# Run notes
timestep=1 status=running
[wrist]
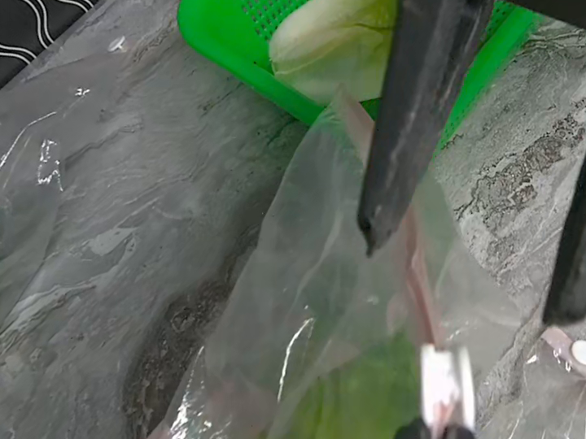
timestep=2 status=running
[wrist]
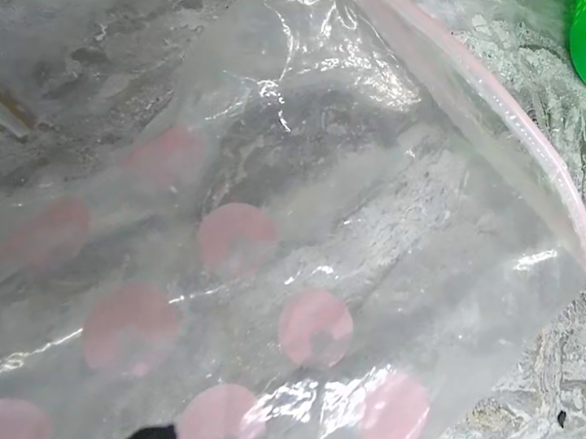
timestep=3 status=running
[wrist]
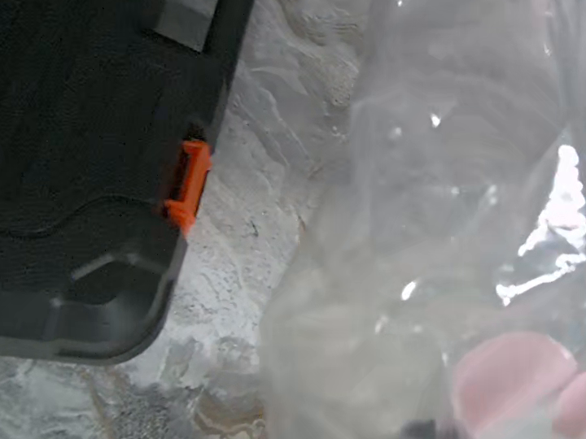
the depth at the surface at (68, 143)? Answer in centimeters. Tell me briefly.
The range from the camera to the surface at (68, 143) is 24.5cm.
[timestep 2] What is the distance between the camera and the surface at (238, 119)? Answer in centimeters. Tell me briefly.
The range from the camera to the surface at (238, 119) is 30.3cm.
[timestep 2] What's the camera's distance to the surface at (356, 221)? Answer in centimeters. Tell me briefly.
The distance from the camera to the surface at (356, 221) is 30.7cm.
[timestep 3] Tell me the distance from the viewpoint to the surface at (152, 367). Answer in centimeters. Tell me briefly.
The depth of the surface at (152, 367) is 30.5cm.
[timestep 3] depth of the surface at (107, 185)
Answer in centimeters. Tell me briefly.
The surface at (107, 185) has a depth from the camera of 24.3cm.
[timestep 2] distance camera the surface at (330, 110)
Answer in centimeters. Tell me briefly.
The distance between the lens and the surface at (330, 110) is 31.3cm.
